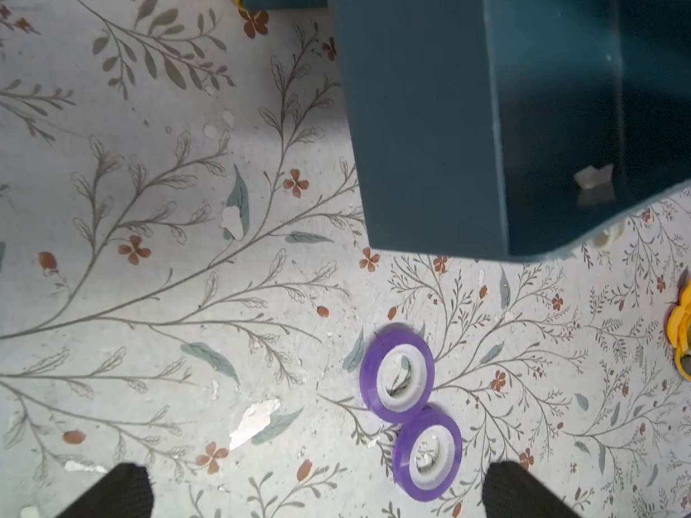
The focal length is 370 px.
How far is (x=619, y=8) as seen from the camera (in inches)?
8.17

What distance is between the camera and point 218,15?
186mm

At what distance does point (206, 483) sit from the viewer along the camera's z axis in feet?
0.598

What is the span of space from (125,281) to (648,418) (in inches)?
20.46

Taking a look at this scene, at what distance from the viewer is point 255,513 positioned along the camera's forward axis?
19.5 cm

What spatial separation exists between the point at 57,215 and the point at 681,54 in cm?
29.8

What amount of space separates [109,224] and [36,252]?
0.029 metres

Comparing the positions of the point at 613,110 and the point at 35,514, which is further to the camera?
the point at 613,110

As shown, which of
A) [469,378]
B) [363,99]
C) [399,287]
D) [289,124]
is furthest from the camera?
[469,378]

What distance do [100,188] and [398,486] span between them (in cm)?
23.4

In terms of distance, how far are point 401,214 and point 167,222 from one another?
0.116 metres

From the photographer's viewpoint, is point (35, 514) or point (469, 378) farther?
point (469, 378)

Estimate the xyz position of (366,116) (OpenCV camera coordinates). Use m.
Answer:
(0.006, -0.042, 0.119)

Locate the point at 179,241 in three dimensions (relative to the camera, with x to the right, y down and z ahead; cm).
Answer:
(-8.0, -0.8, 17.6)

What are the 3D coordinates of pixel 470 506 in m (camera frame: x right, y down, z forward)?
(0.090, 0.169, 0.272)

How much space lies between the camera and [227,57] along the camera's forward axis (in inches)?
7.38

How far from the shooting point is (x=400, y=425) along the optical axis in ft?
0.795

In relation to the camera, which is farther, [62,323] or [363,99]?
[62,323]

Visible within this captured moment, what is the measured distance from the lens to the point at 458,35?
0.086 m

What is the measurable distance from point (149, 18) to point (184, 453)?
193 mm

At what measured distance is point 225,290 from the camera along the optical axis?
0.612 ft

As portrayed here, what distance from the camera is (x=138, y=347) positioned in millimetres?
167

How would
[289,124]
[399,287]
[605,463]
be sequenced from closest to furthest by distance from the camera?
[289,124], [399,287], [605,463]
